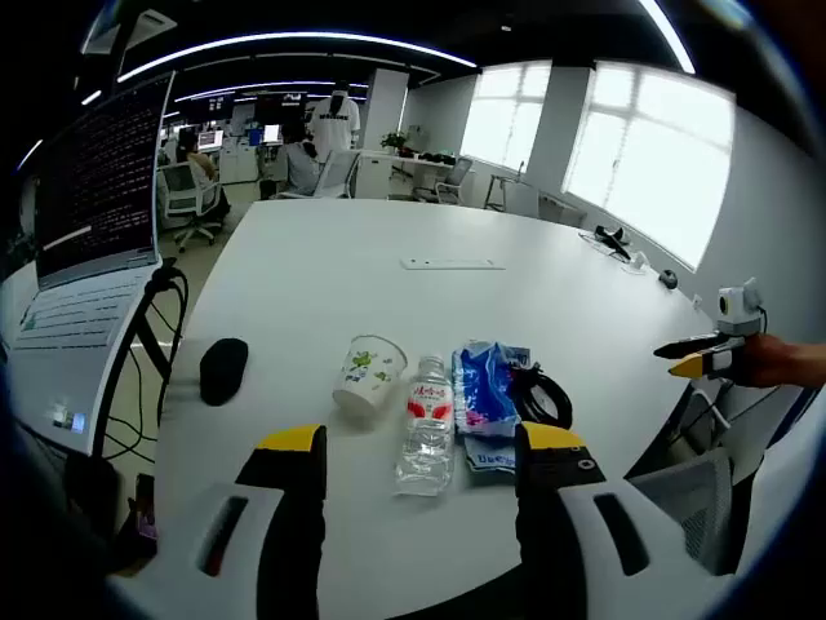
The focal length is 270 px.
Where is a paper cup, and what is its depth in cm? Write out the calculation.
Position in the image: (371, 373)
Edges: (342, 366), (394, 387)
Size in the image = sqrt((394 - 342)^2 + (387 - 366)^2) = 56 px
True size: about 6.1 cm
Distance from the camera = focal length * true size / size in the image = 270 * 6.1 / 56 = 29.4 cm
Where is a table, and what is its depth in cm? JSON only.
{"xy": [387, 296], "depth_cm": 50.5}
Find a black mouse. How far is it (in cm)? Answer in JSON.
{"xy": [223, 368], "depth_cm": 26.9}
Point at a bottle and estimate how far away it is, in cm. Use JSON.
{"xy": [427, 433], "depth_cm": 24.1}
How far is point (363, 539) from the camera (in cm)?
17.9
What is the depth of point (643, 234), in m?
1.842
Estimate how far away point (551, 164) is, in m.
2.672
